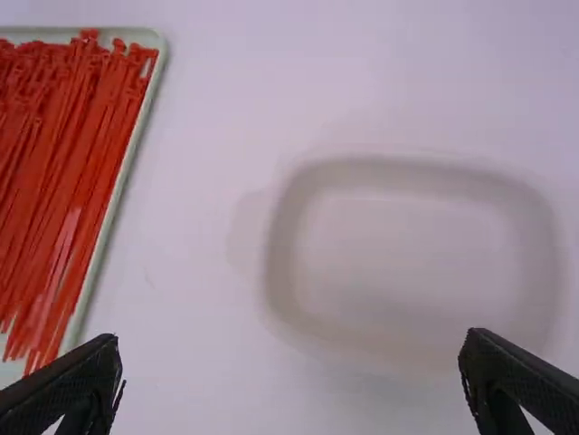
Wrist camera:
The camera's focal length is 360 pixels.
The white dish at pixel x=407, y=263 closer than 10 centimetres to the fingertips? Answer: no
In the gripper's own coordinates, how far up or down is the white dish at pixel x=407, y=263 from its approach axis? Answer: down by 6.9 centimetres
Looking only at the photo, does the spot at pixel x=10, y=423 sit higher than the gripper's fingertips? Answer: no
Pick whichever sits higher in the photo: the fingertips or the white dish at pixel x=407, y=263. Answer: the white dish at pixel x=407, y=263
